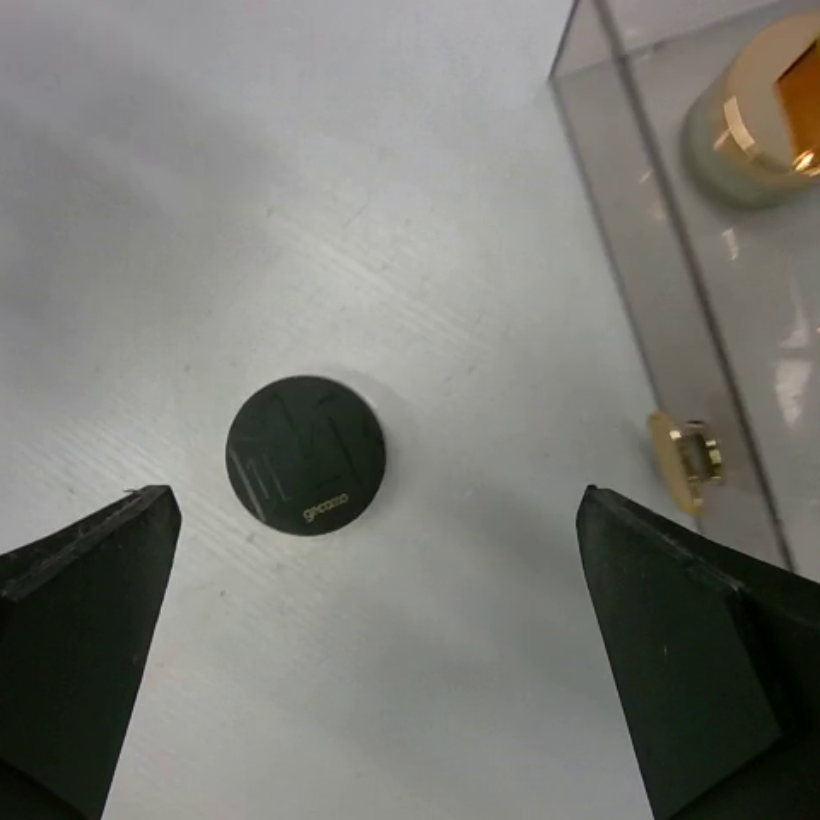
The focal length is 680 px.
Question: To line up the gripper with the gold round compact, which way, right or left, should the gold round compact be moved in the camera's view?
Answer: left

Question: Which direction, left or right, do you sweep the gold round compact to get it closer to the gripper, as the camera sees it?
Answer: left

Question: Suppose a hand presses on the camera-view left side of the knob and shoves it sideways; will the knob go toward the gripper or away from the gripper?
Answer: away from the gripper

Question: If the image is read out row by row starting from the top, is the gold round compact reached after the knob?
Answer: no

Question: A puck slides from the knob horizontally toward the left border of the image. Will it go over the image's central vertical line?
Answer: yes

